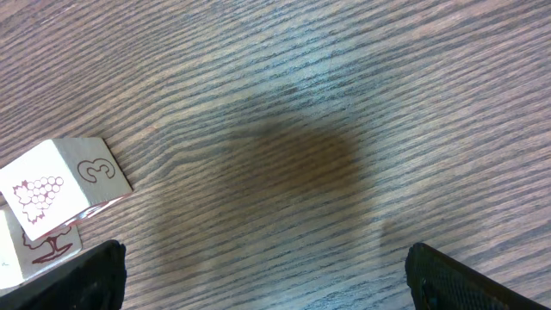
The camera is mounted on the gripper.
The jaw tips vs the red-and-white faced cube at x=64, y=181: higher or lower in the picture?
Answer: lower
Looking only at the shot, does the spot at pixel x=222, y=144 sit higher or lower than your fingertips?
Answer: higher
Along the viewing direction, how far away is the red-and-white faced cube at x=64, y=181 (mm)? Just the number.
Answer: 107
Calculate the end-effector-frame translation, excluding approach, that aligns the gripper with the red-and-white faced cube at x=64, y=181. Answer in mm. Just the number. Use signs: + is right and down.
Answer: (-81, -17)
